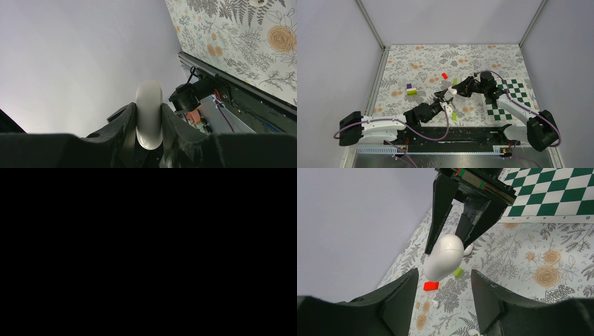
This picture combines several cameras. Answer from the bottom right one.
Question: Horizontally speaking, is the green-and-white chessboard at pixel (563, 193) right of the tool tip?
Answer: Yes.

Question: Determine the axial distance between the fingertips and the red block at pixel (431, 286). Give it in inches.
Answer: 5.1 inches.

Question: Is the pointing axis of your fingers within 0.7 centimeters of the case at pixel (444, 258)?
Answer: No.

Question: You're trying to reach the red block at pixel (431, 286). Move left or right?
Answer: Left.

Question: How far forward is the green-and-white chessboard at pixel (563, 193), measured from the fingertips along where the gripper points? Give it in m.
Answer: 0.245 meters.

